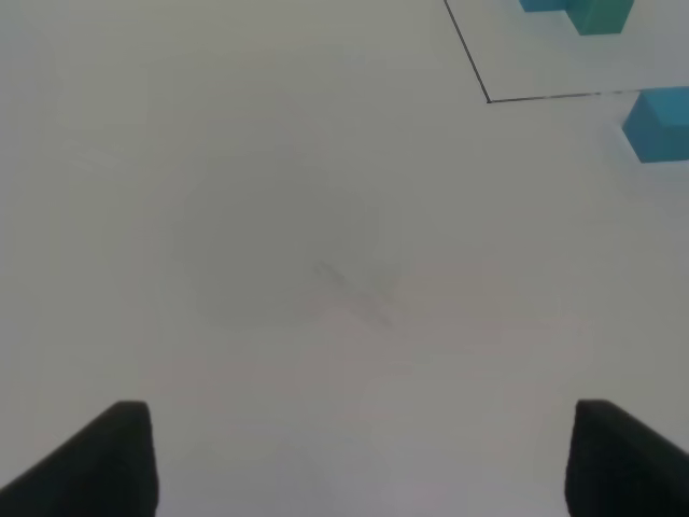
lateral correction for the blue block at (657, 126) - Right
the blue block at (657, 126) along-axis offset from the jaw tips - 38.7 cm
